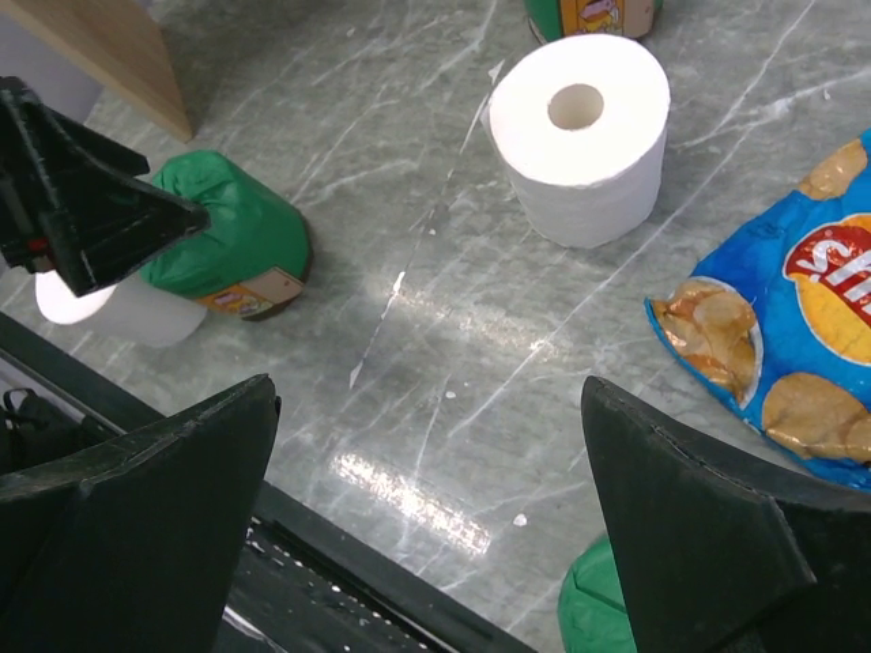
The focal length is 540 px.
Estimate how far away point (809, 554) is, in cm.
5.5
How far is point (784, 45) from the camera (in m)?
0.41
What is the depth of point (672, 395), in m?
0.37
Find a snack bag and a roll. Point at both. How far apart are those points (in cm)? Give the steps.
Snack bag: at (769, 319), depth ≈ 33.6 cm
Roll: at (576, 114), depth ≈ 35.2 cm
Difference in the image plane ≈ 18.0 cm
Depth difference = 35.2 − 33.6 = 1.6 cm
Total distance = √(difference in the image plane² + depth difference²) = √(18.0² + 1.6²) = 18.1 cm
